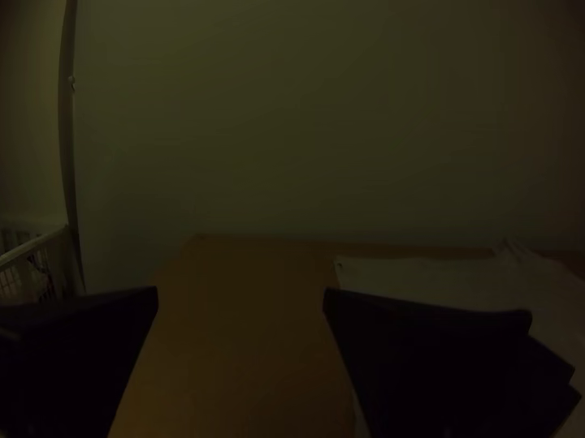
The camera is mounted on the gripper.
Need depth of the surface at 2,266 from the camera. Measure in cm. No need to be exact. Approx. 32 cm
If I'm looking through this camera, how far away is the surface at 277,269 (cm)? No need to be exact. Approx. 42 cm
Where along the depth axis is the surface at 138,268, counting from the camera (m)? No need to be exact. Approx. 0.64 m
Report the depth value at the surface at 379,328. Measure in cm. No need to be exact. Approx. 7 cm
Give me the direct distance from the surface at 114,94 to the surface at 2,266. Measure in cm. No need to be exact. Approx. 47 cm
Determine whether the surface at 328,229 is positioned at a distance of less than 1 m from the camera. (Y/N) Y
